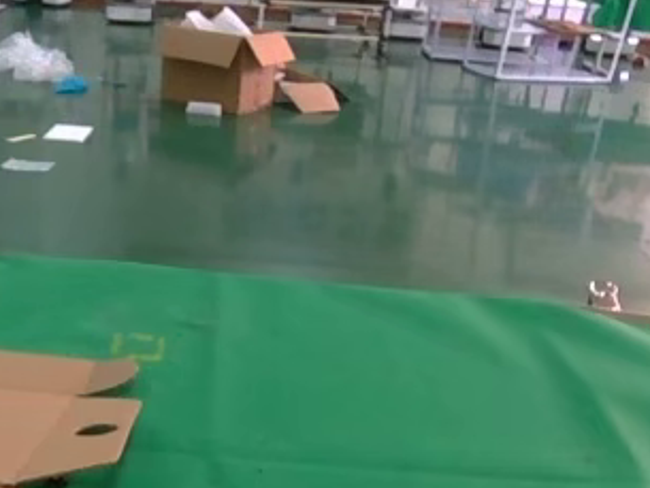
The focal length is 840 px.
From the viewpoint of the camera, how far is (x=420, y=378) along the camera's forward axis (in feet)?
2.062

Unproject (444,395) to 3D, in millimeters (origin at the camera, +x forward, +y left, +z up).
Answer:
(610, -82, -108)

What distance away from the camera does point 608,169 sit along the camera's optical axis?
4181 millimetres

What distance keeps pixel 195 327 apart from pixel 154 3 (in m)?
5.892

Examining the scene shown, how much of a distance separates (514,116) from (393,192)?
1608mm

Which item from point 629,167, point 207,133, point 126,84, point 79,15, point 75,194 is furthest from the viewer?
point 79,15

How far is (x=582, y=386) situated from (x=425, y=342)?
0.118 metres

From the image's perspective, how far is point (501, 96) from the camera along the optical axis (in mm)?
5175

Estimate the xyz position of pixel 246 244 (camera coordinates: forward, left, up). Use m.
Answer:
(2.818, 0.271, 0.000)

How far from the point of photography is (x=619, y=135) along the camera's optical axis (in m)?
4.732

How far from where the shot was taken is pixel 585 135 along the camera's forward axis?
4.658m

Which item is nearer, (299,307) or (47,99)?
(299,307)

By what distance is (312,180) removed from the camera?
3.516m

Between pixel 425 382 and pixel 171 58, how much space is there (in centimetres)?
370.7

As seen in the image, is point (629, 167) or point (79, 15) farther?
point (79, 15)

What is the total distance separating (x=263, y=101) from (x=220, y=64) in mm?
423

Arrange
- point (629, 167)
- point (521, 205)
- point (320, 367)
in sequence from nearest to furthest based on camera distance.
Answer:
point (320, 367)
point (521, 205)
point (629, 167)

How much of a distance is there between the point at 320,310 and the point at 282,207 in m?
2.468

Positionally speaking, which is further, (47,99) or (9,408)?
(47,99)

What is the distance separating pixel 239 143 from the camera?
3814 mm

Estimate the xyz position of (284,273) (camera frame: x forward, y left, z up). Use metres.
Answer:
(2.659, 0.134, -0.095)

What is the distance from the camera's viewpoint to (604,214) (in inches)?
142.18

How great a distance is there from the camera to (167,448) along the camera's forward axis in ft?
1.648
